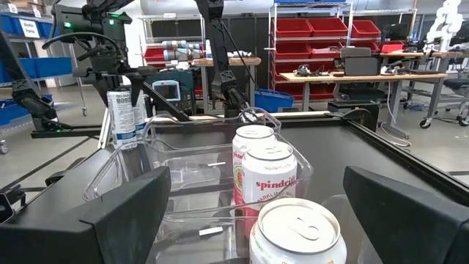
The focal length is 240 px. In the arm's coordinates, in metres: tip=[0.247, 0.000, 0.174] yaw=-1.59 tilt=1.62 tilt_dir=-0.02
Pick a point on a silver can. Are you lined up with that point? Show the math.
Silver can: at (295, 237)
Spot straight below the gripper: below the picture
Error right in the picture ≈ 0.027 m
Error up in the picture ≈ 0.030 m
Picture right, in the arm's axes = (cos(yaw), sin(yaw)) = (cos(-1.59), sin(-1.59)) = (-0.019, -1.000)
Picture up, in the arm's axes = (-sin(yaw), cos(yaw)) = (1.000, -0.019)
Move = error right × picture right + error up × picture up = 0.027 × (-0.019, -1.000) + 0.030 × (1.000, -0.019) = (0.029, -0.028) m
Goal = tip + move = (0.247, 0.000) + (0.029, -0.028) = (0.276, -0.028) m
Length of the move = √(0.029² + (-0.028)²) = 0.040 m
Lined up (within 0.02 m)? 0.040 ≥ 0.02, so no
